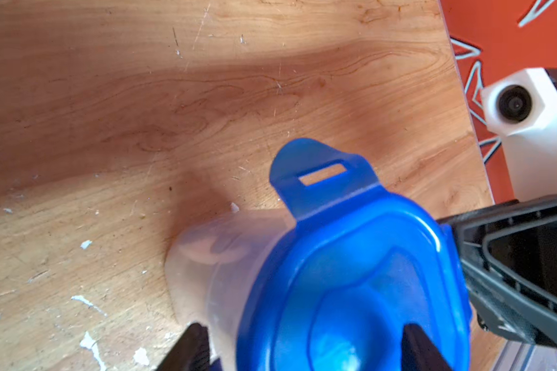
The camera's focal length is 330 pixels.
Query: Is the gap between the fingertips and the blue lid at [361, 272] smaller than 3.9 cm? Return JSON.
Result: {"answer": true}
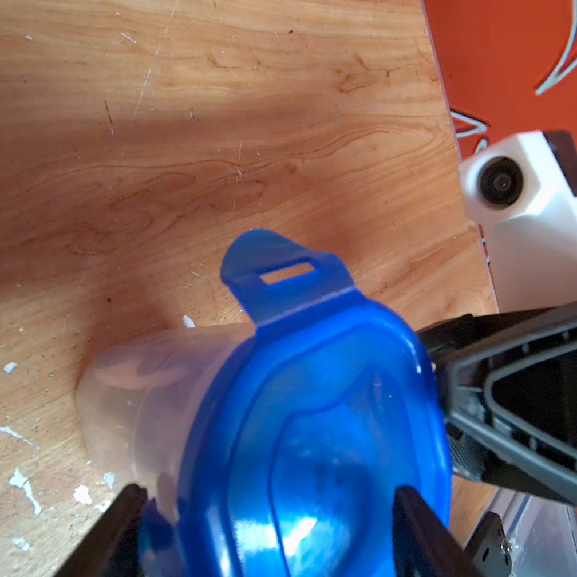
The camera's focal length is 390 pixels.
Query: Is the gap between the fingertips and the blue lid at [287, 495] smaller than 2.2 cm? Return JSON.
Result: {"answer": true}
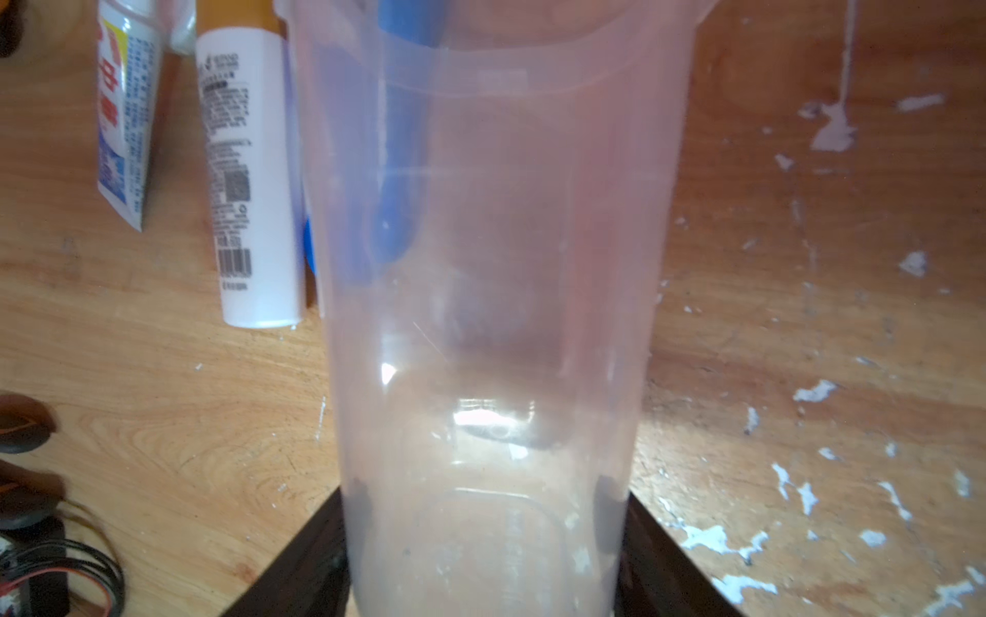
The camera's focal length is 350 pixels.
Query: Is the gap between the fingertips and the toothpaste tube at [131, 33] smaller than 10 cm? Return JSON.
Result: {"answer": false}
